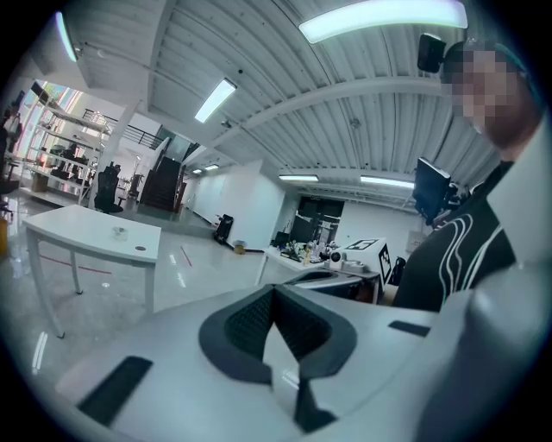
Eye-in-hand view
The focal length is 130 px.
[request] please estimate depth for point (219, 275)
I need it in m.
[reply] 2.10
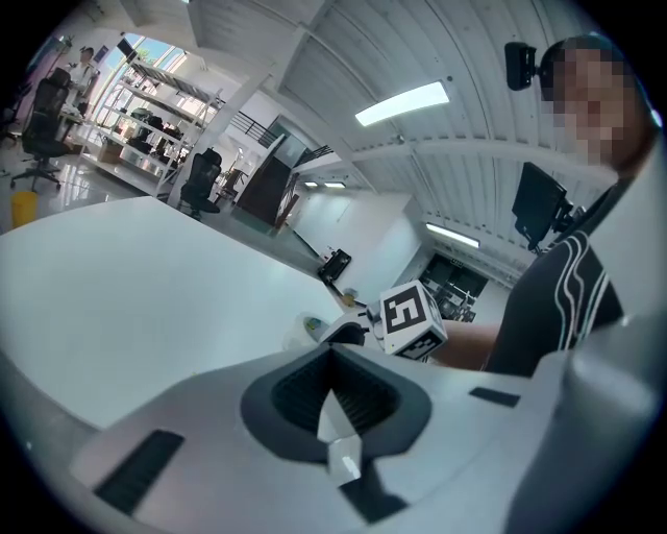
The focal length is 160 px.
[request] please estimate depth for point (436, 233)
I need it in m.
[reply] 3.65
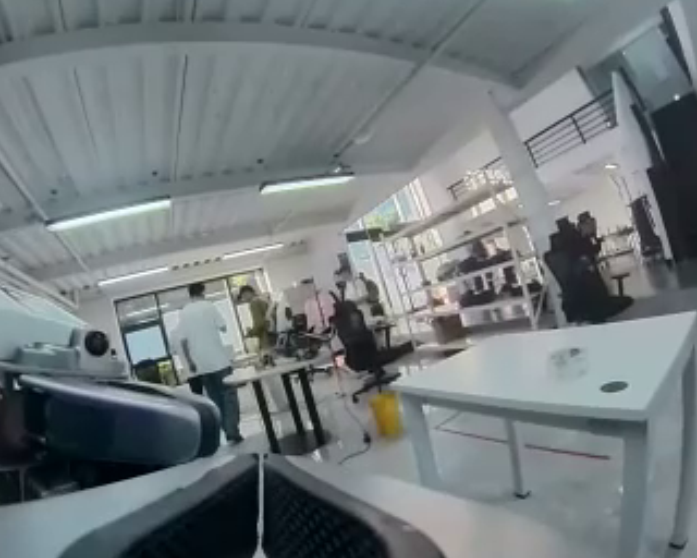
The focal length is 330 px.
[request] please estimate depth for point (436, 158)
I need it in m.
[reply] 4.68
